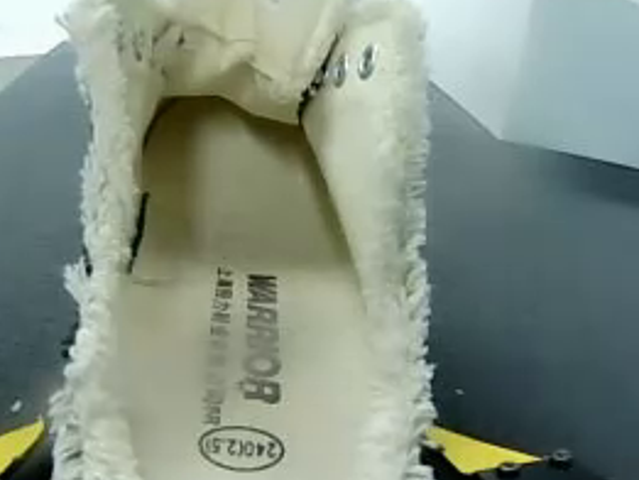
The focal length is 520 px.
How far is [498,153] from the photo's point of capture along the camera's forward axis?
35.5 cm

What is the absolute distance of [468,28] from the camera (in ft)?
1.404

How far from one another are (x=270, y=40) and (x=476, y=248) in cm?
13.3

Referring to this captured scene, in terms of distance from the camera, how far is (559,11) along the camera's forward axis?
0.328 meters

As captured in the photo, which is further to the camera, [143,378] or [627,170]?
[627,170]

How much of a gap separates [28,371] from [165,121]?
10.3 centimetres

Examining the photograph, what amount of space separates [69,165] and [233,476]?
20.7cm

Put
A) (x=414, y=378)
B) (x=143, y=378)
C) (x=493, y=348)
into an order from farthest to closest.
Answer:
(x=493, y=348) → (x=143, y=378) → (x=414, y=378)

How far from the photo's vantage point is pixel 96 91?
0.096 metres

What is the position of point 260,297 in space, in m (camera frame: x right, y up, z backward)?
(-0.016, -0.016, -0.144)

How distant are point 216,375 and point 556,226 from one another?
0.226m

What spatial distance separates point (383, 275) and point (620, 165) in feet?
1.333

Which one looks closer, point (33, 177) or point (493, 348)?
point (493, 348)

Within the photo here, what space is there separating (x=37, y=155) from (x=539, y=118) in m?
0.357

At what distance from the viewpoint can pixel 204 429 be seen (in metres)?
0.101

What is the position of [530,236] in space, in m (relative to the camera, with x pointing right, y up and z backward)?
(0.111, 0.002, -0.255)

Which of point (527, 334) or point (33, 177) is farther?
point (33, 177)

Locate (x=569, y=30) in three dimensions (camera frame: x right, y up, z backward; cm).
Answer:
(19.6, 15.7, -33.8)

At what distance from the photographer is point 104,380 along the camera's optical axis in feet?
0.257

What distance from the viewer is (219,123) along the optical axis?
0.611ft

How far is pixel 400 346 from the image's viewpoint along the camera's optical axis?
9.2 cm

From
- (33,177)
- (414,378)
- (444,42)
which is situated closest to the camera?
(414,378)

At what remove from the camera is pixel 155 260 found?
0.147m
